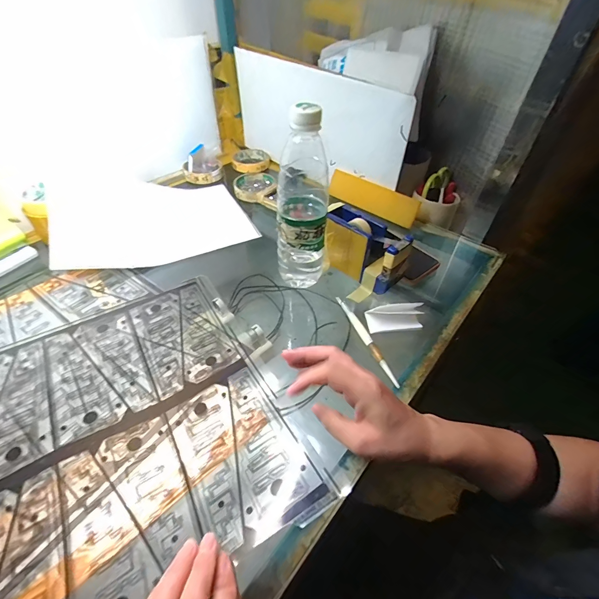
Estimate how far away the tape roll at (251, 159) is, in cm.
76.2
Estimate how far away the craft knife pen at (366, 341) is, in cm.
40.3
